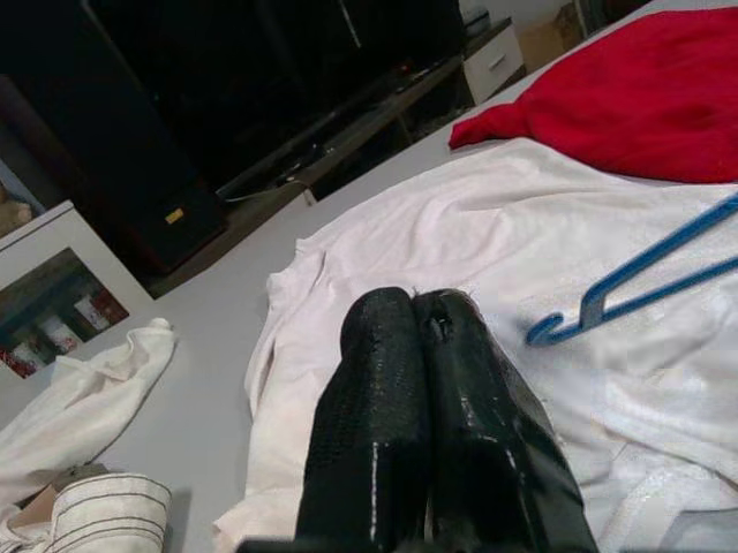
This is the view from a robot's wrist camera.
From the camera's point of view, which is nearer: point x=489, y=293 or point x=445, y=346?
point x=445, y=346
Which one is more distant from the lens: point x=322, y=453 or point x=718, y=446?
point x=718, y=446
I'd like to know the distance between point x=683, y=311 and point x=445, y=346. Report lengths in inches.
8.8 inches
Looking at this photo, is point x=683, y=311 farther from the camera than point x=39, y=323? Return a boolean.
false
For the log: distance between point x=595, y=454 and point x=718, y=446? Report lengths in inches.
1.7 inches
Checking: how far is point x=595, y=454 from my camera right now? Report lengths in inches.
7.8 inches
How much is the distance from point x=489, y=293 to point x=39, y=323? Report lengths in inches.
46.2 inches
